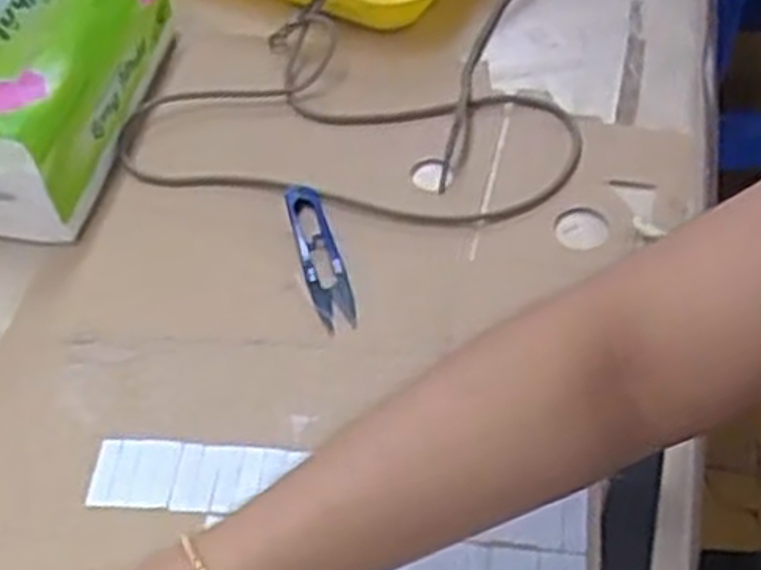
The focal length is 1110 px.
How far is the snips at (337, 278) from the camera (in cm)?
62.8
